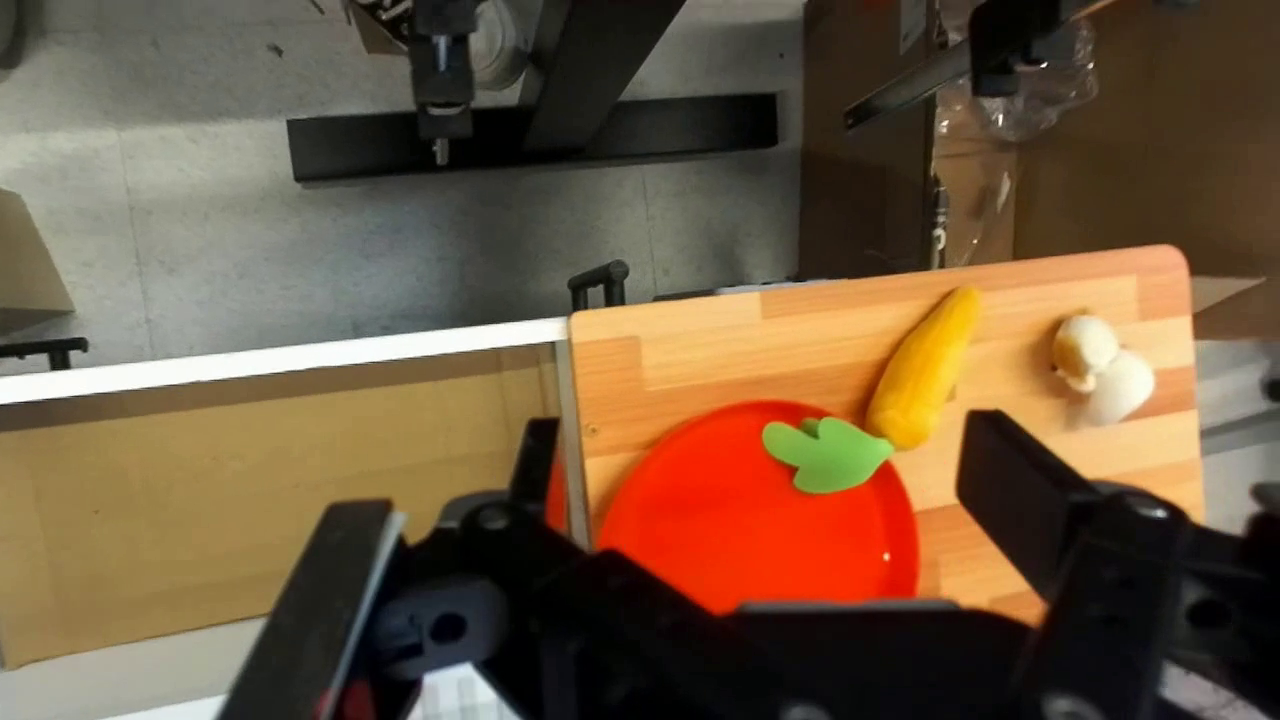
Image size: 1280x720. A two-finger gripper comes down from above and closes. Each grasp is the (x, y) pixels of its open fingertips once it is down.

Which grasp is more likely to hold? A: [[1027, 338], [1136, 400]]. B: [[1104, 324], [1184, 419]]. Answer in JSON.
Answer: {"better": "A", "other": "slips"}

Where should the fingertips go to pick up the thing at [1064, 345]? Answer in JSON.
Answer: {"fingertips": [[1037, 410], [1136, 333]]}

